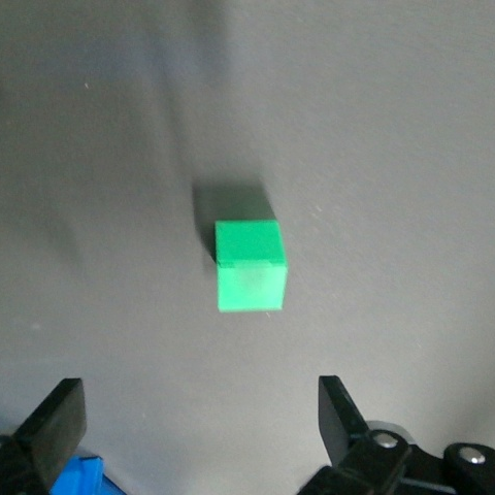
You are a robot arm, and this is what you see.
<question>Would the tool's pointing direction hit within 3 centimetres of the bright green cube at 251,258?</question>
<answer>no</answer>
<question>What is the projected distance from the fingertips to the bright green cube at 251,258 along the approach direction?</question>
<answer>4.0 centimetres</answer>
